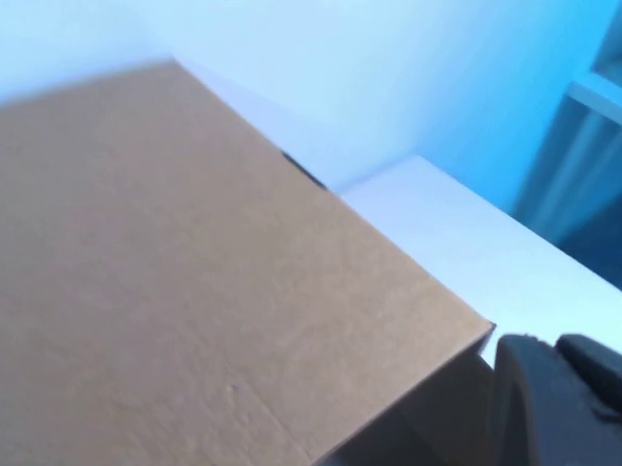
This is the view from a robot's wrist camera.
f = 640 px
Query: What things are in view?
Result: brown cardboard, dark gripper tips, white surface, blue background
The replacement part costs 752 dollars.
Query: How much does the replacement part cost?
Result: 752 dollars
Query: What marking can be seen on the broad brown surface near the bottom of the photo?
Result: a faint crease line
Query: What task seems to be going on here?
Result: The gripper seems to be near a piece of cardboard, perhaps to handle it, but the exact task isn't clear.
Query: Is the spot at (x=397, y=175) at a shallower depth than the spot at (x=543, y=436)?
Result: No.
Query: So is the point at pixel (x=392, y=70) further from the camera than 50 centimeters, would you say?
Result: Yes.
